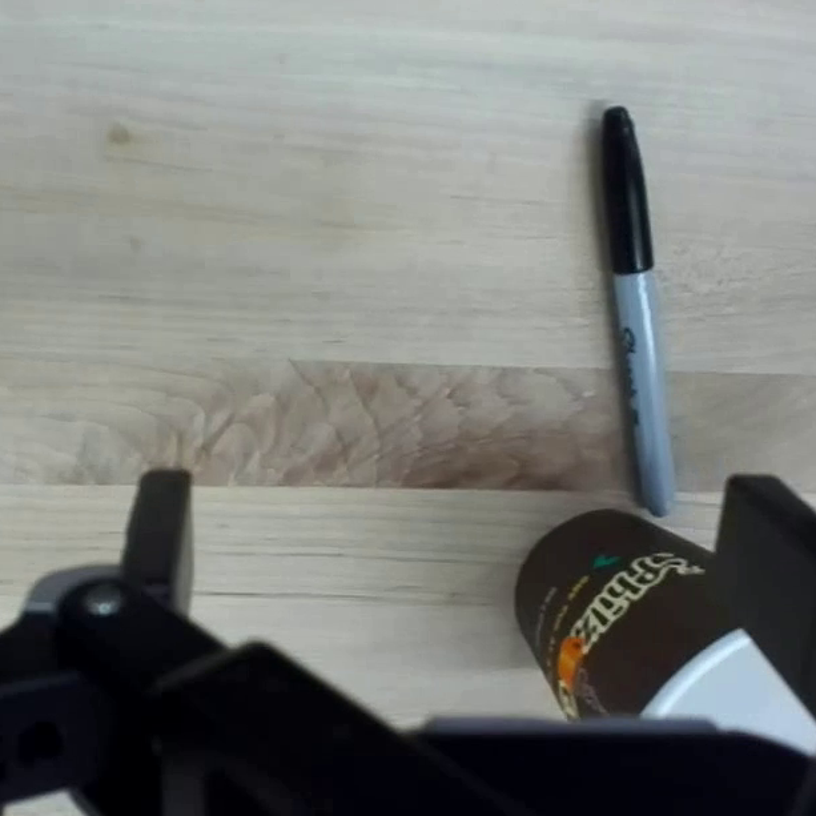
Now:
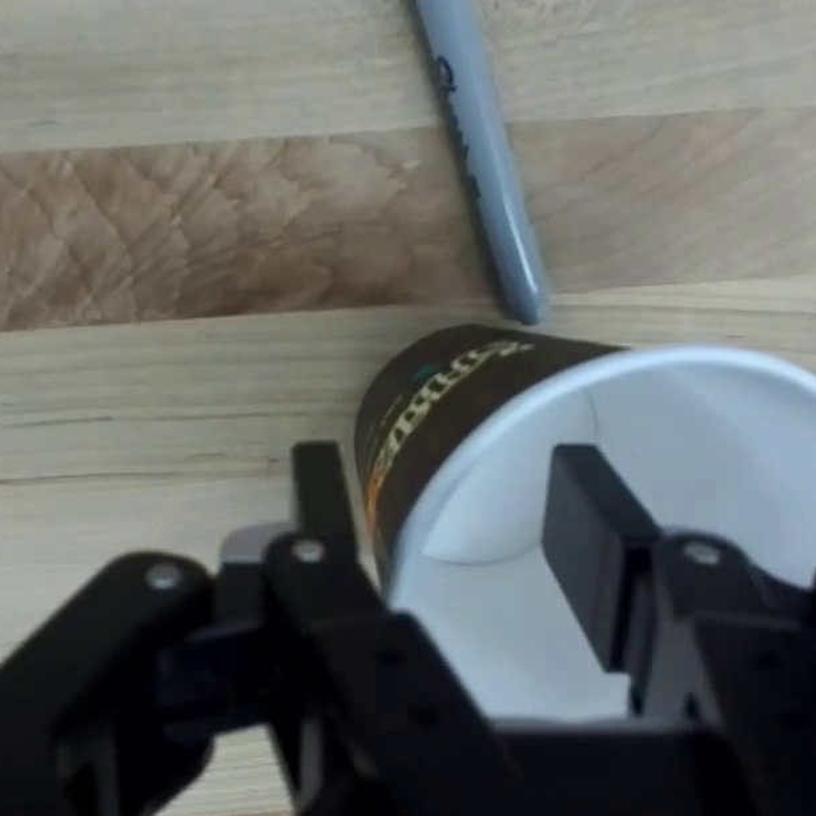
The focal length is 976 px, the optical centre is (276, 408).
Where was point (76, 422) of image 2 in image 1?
[318, 556]
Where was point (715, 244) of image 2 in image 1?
[792, 466]
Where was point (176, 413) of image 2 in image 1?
[391, 555]
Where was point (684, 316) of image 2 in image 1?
hidden
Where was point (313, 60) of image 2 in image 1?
[532, 315]
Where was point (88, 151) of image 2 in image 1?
[362, 364]
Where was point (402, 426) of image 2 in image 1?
[602, 610]
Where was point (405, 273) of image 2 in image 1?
[572, 469]
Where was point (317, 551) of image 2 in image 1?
on the gripper
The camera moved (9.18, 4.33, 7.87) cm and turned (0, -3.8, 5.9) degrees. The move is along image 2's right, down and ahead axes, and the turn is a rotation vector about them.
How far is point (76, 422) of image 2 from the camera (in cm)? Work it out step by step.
In image 1: (318, 556)
Lens distortion: small
Without the rotation = (318, 556) rotated by (0, 3.8, -5.9) degrees = (398, 548)
Shift in x = 398 - 76 = 322 px
Pixels from centre = 398 - 276 = 122 px
Depth = (focal length * move right - pixels from centre * move ahead) / shift = (976 * 9.18 - 122 * 7.87) / 322 = (8959.68 - 960.14) / 322 = 7999.54 / 322 = 24.8 cm
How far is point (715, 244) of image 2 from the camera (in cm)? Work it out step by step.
In image 1: (792, 466)
Lens distortion: small
Without the rotation = (792, 466) rotated by (0, 3.8, -5.9) degrees = (881, 409)
Shift in x = 881 - 715 = 166 px
Pixels from centre = 881 - 276 = 605 px
Depth = (focal length * move right - pixels from centre * move ahead) / shift = (976 * 9.18 - 605 * 7.87) / 166 = (8959.68 - 4761.35) / 166 = 4198.33 / 166 = 25.3 cm
